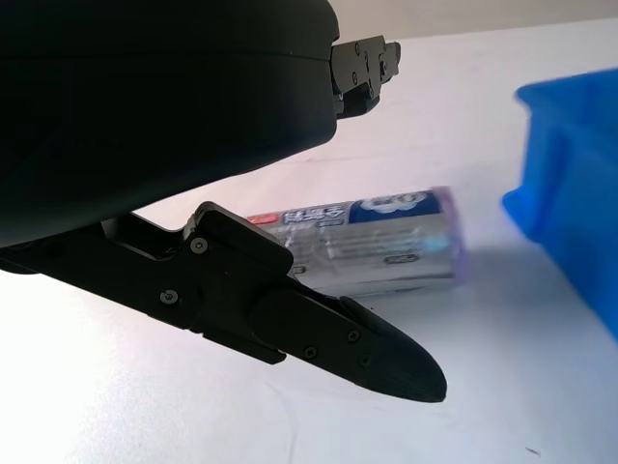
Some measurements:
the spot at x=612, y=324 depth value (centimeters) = 16.6
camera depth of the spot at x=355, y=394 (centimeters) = 17.5
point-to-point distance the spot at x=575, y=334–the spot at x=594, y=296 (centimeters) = 2.0
